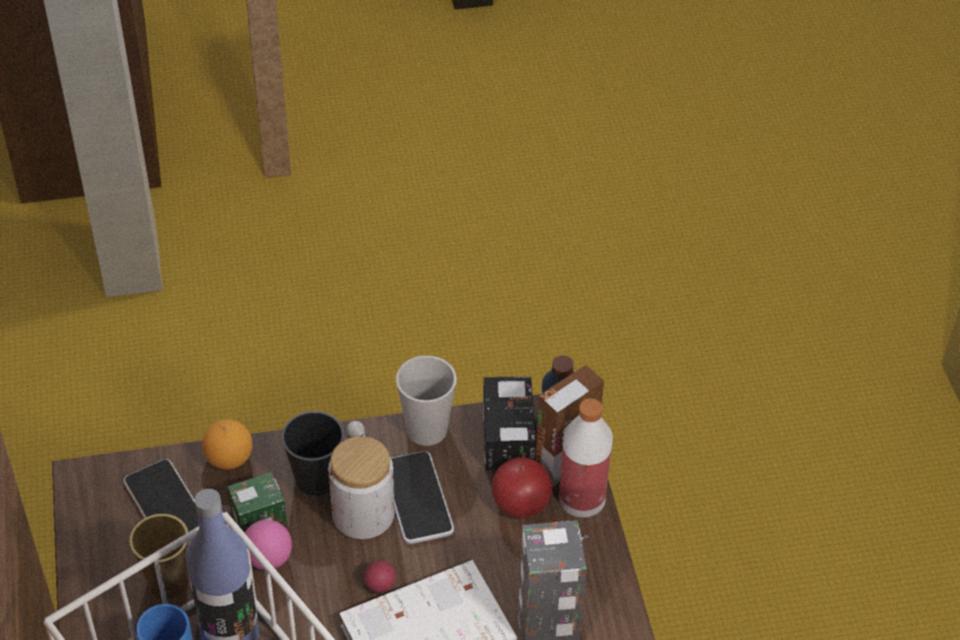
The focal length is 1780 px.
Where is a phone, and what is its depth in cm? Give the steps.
Location: (162, 493)
Endpoints: (141, 513), (186, 487)
Size in pixels = √((186 - 141)² + (513 - 487)²) = 52 px
True size ≈ 7.1 cm
Distance = focal length · true size / size in pixels = 1780 · 7.1 / 52 = 243.0 cm
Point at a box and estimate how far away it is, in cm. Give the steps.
Location: (551, 581)
Endpoints: (519, 578), (584, 581)
Size in pixels = √((584 - 519)² + (581 - 578)²) = 65 px
True size ≈ 8.4 cm
Distance = focal length · true size / size in pixels = 1780 · 8.4 / 65 = 230.0 cm
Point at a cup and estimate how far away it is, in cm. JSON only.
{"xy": [153, 540], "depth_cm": 236.0}
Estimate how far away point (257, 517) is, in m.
2.419
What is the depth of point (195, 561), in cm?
217.0
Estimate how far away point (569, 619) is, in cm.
226.2
